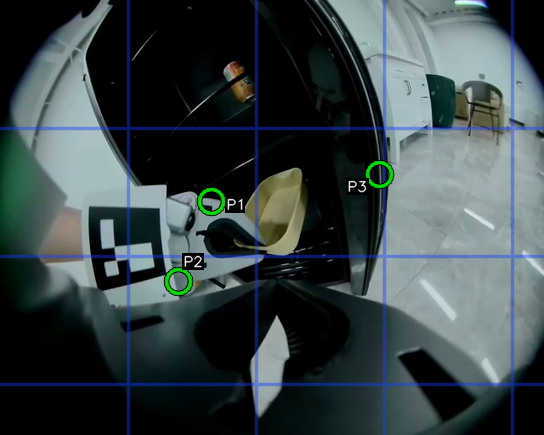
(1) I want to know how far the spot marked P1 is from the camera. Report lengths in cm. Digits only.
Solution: 13.8
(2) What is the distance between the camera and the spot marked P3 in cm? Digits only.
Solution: 10.2
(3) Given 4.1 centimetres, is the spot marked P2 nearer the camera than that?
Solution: no
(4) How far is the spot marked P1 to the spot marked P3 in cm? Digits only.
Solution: 18.1
